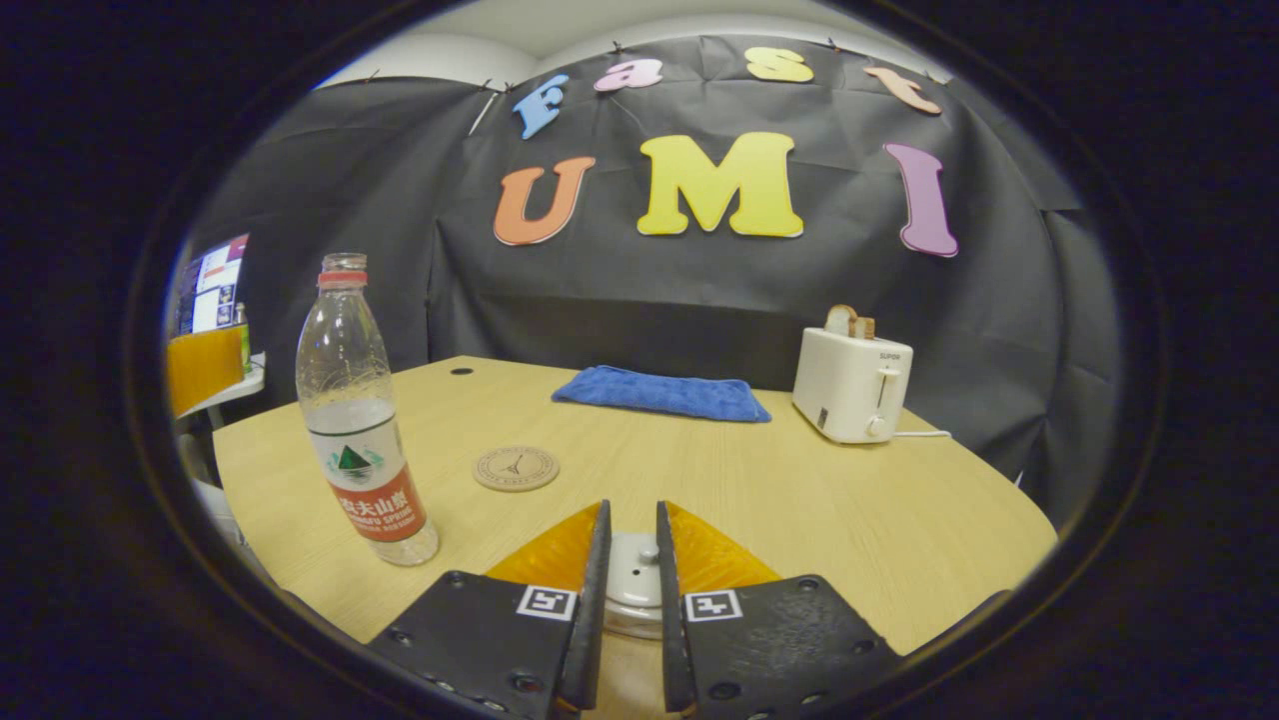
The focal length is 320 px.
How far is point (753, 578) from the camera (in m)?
0.07
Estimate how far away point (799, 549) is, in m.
0.19
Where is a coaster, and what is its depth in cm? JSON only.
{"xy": [516, 467], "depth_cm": 29.2}
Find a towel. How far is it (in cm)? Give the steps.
Position in the image: (664, 393)
Edges: (568, 382), (761, 404)
Apparent span = √((761 - 568)² + (404 - 382)²) = 194 px
Real span ≈ 34.6 cm
Depth = focal length × real span / apparent span = 320 × 34.6 / 194 = 57.1 cm
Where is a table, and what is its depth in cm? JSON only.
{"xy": [799, 500], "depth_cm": 25.8}
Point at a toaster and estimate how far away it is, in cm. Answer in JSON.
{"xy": [851, 385], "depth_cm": 36.0}
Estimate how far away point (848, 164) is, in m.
0.43
